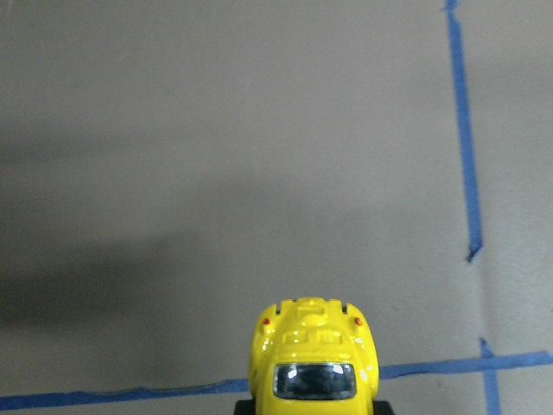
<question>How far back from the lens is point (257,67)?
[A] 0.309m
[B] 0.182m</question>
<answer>[A]</answer>
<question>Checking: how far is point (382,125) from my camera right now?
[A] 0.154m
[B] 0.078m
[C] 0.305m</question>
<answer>[C]</answer>
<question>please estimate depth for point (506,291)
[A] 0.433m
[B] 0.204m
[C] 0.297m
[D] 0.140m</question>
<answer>[C]</answer>
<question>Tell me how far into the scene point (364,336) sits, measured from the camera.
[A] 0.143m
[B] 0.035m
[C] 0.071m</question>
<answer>[A]</answer>
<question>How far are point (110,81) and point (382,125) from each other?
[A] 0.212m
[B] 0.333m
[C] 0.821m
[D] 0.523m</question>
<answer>[A]</answer>
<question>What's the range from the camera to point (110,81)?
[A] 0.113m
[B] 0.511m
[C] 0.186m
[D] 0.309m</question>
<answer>[D]</answer>
